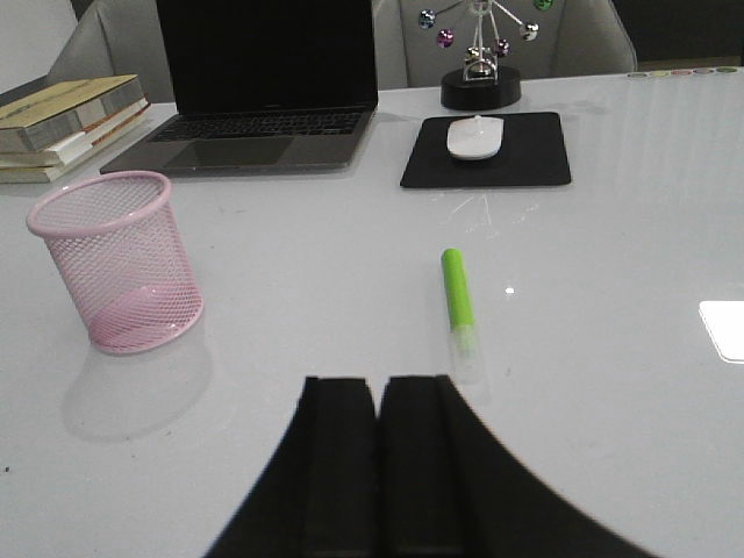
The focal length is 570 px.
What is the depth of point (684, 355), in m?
0.34
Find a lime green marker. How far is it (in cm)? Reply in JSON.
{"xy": [463, 336], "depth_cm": 37.0}
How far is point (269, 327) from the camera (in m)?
0.41
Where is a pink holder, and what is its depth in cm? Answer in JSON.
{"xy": [107, 229], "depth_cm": 34.5}
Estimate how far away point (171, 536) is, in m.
0.28
